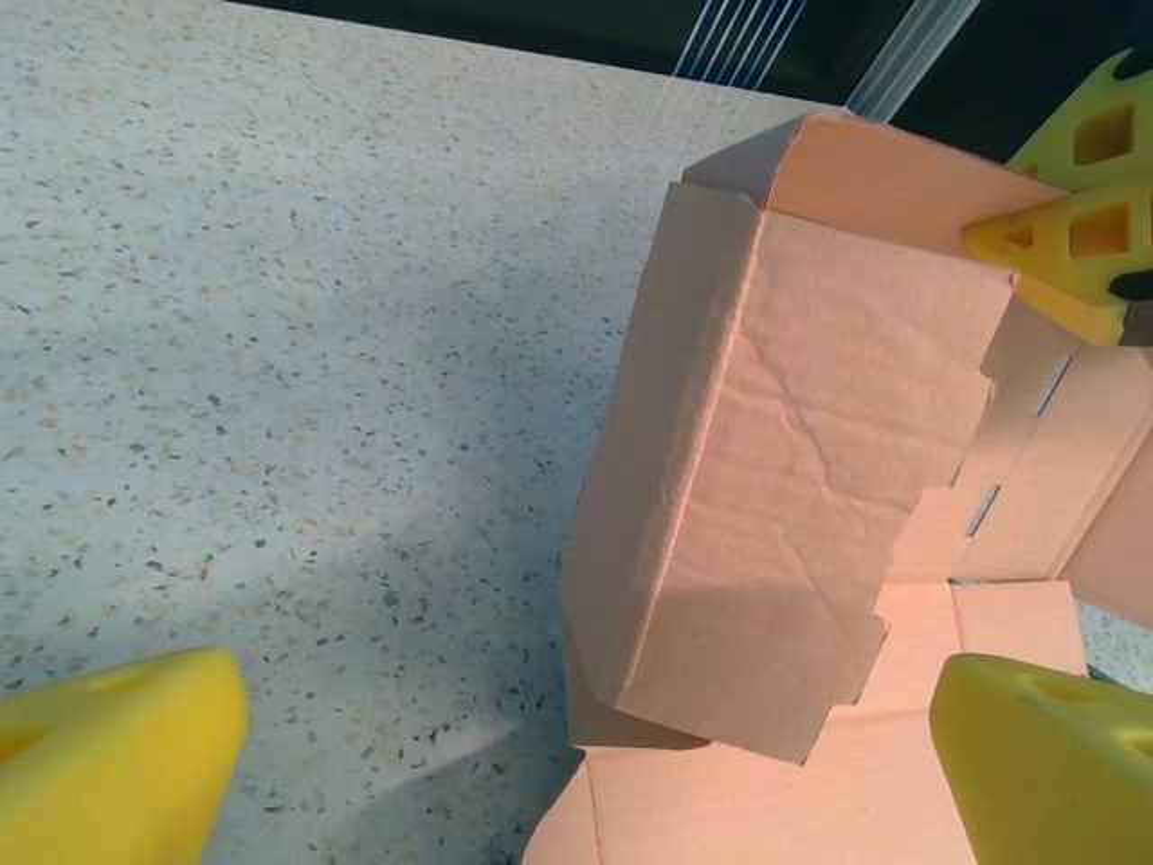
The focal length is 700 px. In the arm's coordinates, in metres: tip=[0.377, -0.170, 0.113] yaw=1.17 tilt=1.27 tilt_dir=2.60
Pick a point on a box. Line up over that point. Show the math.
Box: at (847, 427)
Where the gripper would land: (412, 861)
Gap right in the image ≈ 0.039 m
Gap up in the image ≈ 0.044 m
Image right, in the arm's axes = (cos(yaw), sin(yaw)) = (cos(1.17), sin(1.17)) = (0.390, 0.921)
Image up, in the arm's axes = (-sin(yaw), cos(yaw)) = (-0.921, 0.390)
Move = gap right * image right + gap up * image up = 0.039 * (0.390, 0.921) + 0.044 * (-0.921, 0.390) = (-0.025, 0.053) m
New position = tip + move = (0.377, -0.170) + (-0.025, 0.053) = (0.352, -0.117) m
Length of the move = sqrt((-0.025)^2 + 0.053^2) = 0.059 m
Already lined up (within 0.02 m)? 0.059 >= 0.02, so no
